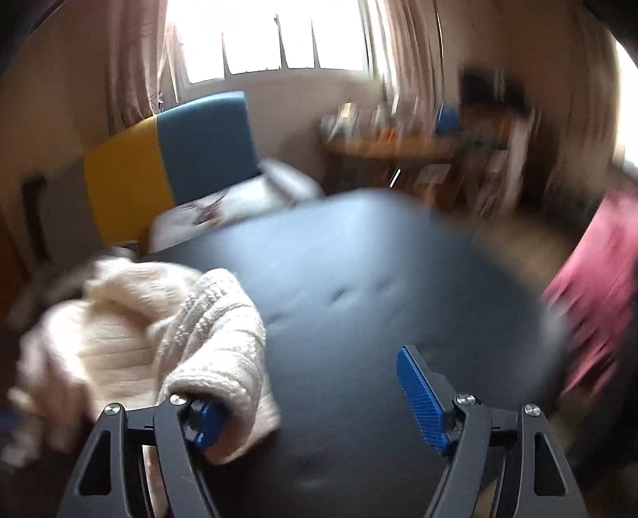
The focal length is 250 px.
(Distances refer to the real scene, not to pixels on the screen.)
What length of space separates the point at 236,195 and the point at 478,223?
1.407 m

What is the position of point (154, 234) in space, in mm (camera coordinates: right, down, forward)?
(-573, -97, 763)

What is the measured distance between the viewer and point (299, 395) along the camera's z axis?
0.201 meters

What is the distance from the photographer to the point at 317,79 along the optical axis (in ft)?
3.813

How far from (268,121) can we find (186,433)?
4.476ft

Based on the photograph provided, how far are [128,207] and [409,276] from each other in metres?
1.042

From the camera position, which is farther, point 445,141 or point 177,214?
point 445,141

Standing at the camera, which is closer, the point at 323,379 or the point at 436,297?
the point at 323,379

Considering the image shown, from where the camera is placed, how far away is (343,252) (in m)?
0.382

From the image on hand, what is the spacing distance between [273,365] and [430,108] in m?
1.546

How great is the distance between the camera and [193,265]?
15.66 inches

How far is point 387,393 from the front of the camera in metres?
0.193

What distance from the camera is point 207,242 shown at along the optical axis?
1.505ft

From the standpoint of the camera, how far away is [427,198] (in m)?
1.088

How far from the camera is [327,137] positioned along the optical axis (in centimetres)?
119.5

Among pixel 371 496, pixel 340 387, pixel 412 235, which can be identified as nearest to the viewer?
pixel 371 496

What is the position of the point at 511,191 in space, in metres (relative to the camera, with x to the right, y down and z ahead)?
(1.417, -0.542, 1.456)

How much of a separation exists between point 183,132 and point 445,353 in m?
1.074

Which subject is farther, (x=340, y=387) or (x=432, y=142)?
(x=432, y=142)

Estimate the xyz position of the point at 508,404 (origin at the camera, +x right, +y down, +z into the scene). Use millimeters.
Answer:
(173, 126, 155)

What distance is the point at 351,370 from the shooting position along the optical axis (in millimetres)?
218

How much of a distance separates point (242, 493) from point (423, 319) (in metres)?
0.245

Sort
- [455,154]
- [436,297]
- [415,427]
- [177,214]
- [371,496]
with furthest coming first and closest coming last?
[455,154] > [177,214] > [436,297] > [415,427] > [371,496]
